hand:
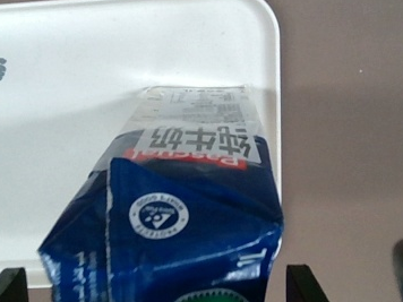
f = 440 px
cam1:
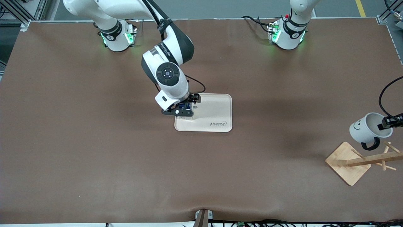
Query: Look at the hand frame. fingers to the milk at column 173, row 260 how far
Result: about 53 millimetres
